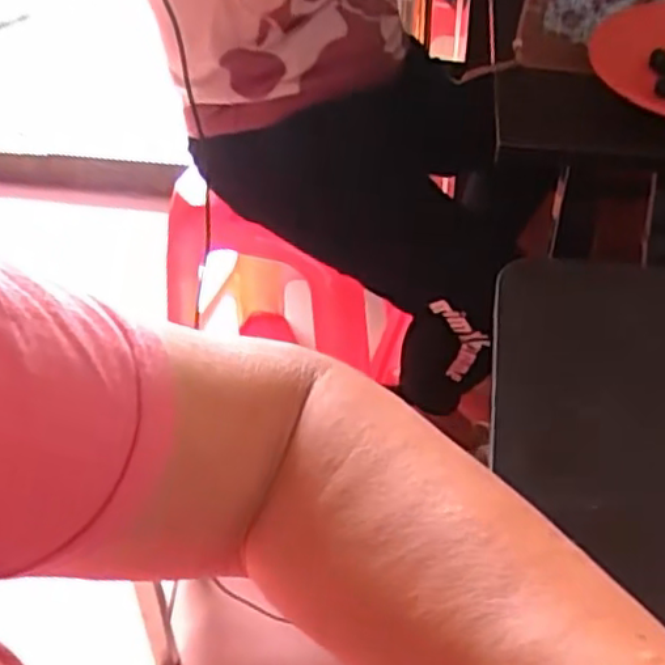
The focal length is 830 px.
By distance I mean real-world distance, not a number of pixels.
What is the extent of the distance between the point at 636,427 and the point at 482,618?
0.404 metres

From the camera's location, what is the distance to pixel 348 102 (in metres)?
1.018

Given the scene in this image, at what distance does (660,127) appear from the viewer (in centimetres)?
60.9

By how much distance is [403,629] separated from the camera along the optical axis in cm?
24.9

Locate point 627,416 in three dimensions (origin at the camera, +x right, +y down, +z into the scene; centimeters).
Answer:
(21.5, 6.2, 59.1)

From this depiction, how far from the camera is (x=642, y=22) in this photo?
72.4 centimetres

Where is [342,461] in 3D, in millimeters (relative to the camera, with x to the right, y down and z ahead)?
(4, 44, 280)

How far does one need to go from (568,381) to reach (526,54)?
0.350 meters

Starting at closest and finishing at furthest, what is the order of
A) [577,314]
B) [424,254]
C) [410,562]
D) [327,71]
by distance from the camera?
[410,562] → [577,314] → [327,71] → [424,254]

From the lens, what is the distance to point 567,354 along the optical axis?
1.865 ft

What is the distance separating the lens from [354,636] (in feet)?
0.871

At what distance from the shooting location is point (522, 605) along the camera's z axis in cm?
22.9

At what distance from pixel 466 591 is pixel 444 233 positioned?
87.4 cm

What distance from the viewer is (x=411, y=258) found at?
113.8 centimetres

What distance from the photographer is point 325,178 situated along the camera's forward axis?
3.540ft

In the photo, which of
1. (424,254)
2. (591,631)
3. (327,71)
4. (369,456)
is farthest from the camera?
(424,254)

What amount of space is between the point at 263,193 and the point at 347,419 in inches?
35.25

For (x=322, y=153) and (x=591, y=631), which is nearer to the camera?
(x=591, y=631)

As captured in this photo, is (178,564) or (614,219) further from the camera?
(614,219)

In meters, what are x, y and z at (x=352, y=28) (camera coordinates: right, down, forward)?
(0.026, -0.369, 1.013)

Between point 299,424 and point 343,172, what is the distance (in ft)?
2.662

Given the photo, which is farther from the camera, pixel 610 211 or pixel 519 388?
pixel 610 211

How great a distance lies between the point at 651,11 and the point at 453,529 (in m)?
0.635
